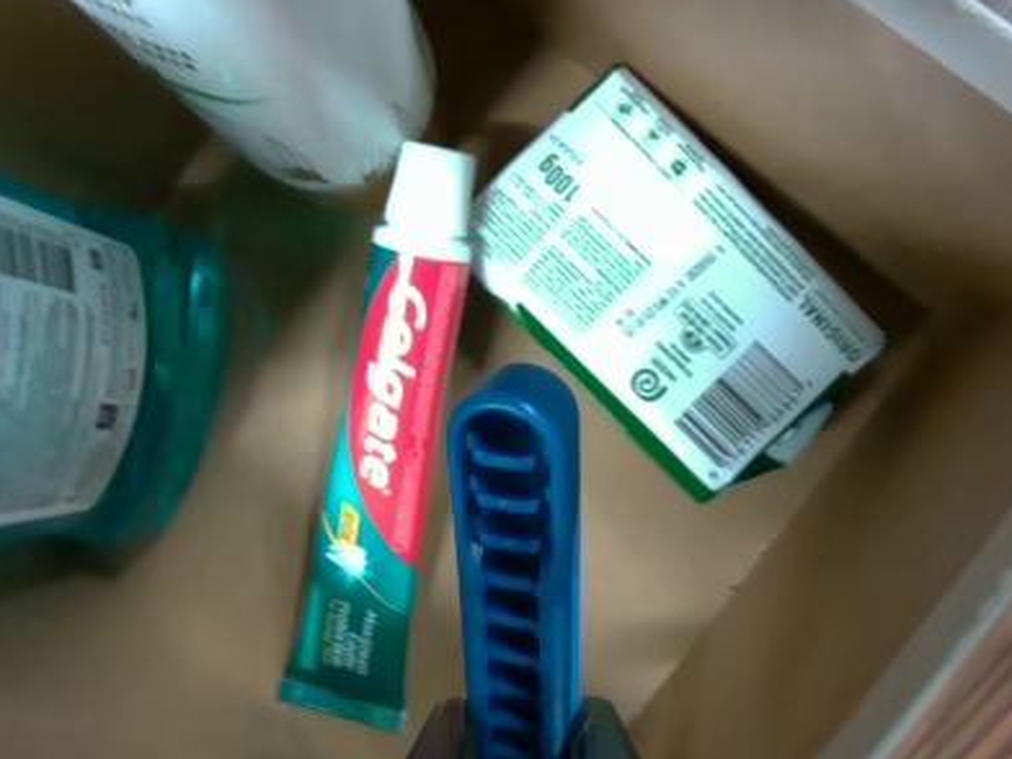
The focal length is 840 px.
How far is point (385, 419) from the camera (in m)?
0.189
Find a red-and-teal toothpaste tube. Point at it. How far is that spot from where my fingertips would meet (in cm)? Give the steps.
Where the fingertips would meet: at (521, 740), depth: about 9.5 cm
Red-and-teal toothpaste tube: at (349, 662), depth: about 21.3 cm
Ahead = object depth - fingertip depth = 21.3 - 9.5 = 11.8 cm
Right of the fingertips: about -4.5 cm
Down from the fingertips: about 2.2 cm
Straight-line distance = sqrt(ahead^2 + right^2 + down^2) = sqrt(11.8^2 + (-4.5)^2 + 2.2^2) = 12.8 cm
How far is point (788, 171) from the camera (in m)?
0.185
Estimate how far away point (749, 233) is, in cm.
18.6
